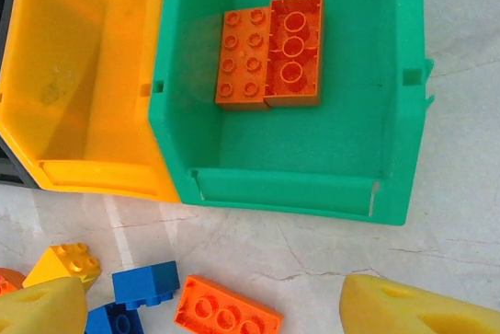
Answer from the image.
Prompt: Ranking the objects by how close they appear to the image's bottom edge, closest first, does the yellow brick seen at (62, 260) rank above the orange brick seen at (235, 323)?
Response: no

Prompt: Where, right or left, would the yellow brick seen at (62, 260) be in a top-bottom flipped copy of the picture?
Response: left

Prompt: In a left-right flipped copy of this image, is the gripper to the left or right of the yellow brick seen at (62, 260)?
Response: left

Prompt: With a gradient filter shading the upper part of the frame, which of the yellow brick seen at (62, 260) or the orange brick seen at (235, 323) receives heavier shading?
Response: the yellow brick

